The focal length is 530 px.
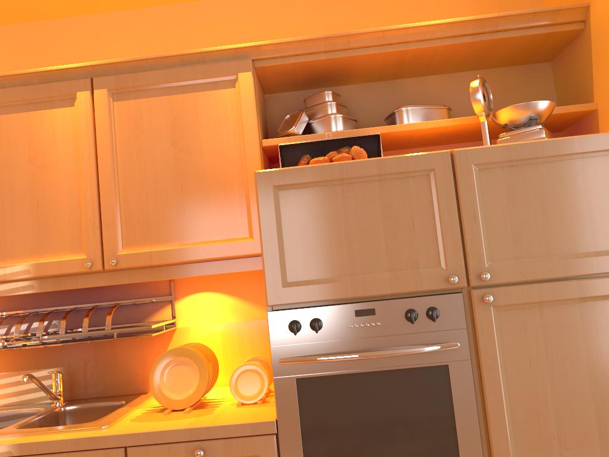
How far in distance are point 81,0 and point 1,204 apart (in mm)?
927

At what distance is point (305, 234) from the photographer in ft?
5.20

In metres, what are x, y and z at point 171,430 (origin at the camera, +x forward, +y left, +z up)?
(1.54, 0.39, -0.59)

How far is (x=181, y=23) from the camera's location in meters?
2.29

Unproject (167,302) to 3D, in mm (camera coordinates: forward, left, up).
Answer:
(2184, 568, -307)

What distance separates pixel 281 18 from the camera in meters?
2.27

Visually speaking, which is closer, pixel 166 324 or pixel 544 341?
pixel 544 341

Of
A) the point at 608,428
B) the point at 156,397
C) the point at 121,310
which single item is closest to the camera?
the point at 608,428

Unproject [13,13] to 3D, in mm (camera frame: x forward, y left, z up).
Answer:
(2250, 1242, 917)

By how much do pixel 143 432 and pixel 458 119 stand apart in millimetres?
1463

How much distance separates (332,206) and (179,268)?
0.64 metres

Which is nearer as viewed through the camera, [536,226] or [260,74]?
[536,226]

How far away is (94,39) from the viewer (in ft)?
7.56

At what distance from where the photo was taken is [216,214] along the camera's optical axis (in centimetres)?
188

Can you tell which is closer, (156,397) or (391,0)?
(156,397)

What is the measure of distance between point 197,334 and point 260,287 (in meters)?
0.32

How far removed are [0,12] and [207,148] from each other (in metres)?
1.18

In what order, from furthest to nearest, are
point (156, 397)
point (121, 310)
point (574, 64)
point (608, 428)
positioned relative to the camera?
point (121, 310)
point (574, 64)
point (156, 397)
point (608, 428)

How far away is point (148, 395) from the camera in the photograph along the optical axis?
2.05 m

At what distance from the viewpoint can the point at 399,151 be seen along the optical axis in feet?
7.18

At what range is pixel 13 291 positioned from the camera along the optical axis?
1914 millimetres

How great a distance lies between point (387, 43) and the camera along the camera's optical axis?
1917mm

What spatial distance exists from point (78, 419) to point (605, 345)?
184 centimetres
